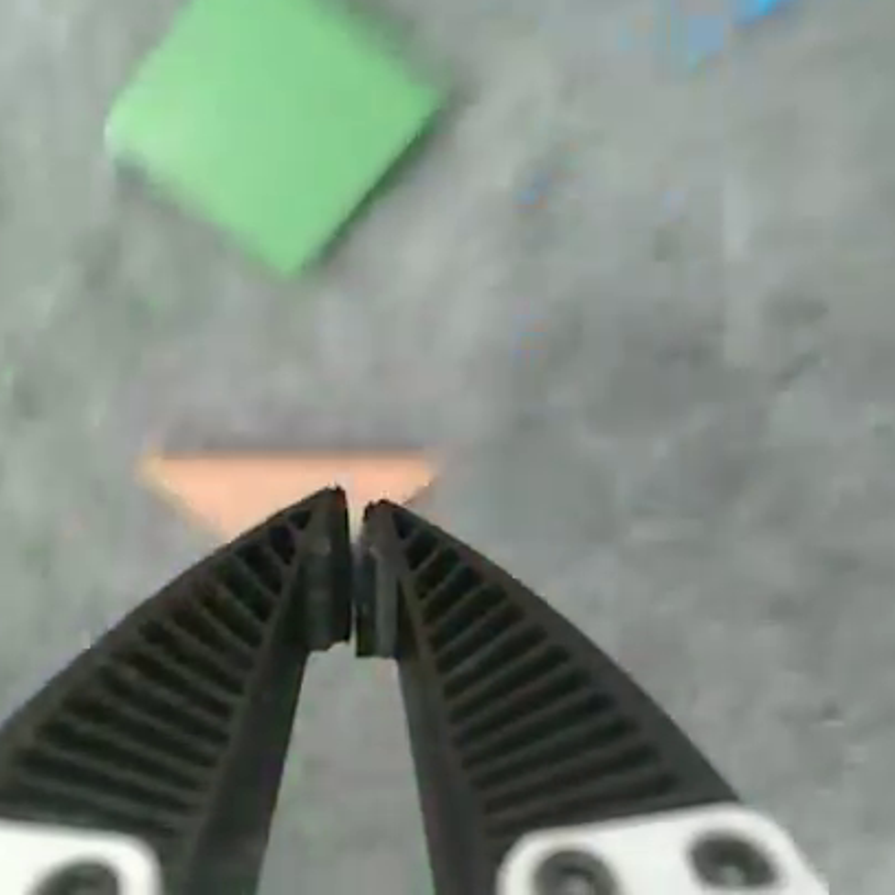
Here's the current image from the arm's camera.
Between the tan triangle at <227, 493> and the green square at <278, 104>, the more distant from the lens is the tan triangle.
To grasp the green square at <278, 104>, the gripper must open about 3.4 cm.
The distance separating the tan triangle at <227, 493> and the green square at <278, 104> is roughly 6.4 cm.
